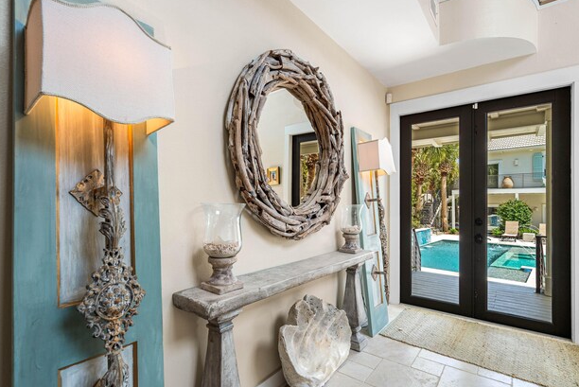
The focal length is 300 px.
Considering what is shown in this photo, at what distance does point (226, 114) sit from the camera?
5.47 feet

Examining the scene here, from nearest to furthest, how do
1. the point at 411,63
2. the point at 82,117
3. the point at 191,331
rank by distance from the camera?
1. the point at 82,117
2. the point at 191,331
3. the point at 411,63

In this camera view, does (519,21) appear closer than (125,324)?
No

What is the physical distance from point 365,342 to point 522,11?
10.8 feet

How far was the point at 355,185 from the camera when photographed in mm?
2957

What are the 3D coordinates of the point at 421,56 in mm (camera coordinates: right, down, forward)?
(1333, -1387, 3027)

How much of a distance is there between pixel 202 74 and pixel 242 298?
45.7 inches

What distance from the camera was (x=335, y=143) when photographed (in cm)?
253

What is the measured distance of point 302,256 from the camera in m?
2.24

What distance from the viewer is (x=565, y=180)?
2841mm

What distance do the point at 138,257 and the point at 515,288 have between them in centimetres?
364

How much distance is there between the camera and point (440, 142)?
11.6 ft

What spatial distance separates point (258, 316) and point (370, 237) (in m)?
1.61

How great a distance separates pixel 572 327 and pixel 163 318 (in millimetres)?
3516

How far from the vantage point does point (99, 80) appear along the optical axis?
0.88m

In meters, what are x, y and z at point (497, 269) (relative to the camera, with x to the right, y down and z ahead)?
(2.22, 0.81, 3.21)

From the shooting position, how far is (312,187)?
2400 mm

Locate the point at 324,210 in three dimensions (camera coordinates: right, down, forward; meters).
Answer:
(0.29, 0.14, 2.41)

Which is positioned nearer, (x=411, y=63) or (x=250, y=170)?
(x=250, y=170)

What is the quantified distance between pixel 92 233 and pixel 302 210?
54.1 inches

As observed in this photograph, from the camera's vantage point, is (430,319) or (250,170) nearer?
(250,170)

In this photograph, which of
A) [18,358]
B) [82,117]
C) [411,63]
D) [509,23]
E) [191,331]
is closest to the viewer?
[18,358]

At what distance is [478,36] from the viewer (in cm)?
267
